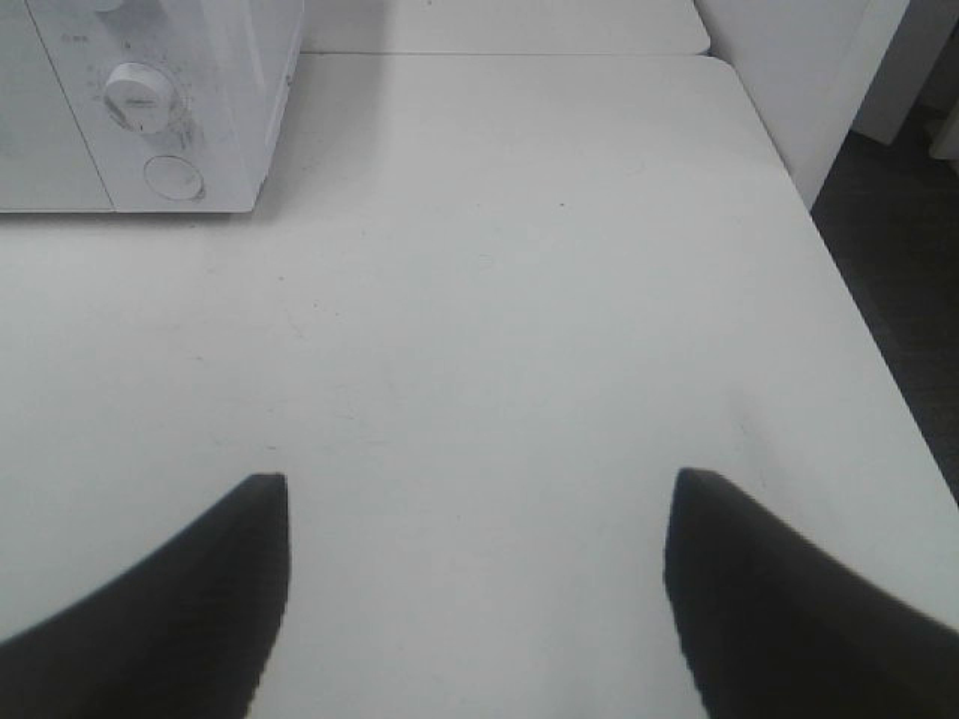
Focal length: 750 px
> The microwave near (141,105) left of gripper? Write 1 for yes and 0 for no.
1
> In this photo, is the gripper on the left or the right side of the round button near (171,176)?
Right.
